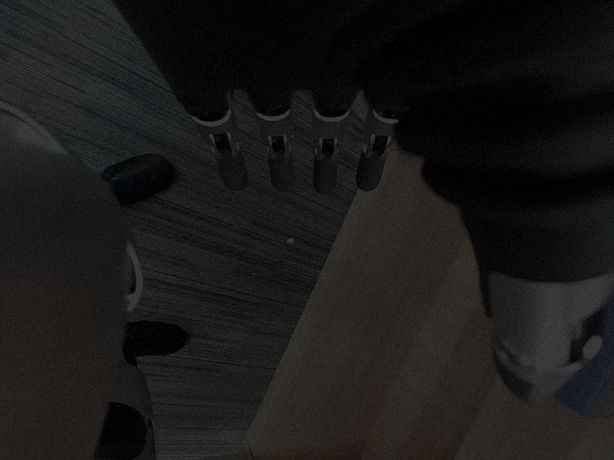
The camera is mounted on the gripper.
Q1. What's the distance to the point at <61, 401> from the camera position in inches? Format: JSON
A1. {"estimate_in": 6.6}

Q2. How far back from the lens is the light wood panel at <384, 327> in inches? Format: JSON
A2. {"estimate_in": 30.7}

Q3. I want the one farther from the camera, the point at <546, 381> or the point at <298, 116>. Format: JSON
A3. {"estimate": "point at <298, 116>"}

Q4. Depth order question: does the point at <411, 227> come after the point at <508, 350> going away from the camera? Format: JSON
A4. {"estimate": true}

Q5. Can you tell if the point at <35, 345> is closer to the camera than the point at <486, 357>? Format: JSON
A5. {"estimate": true}

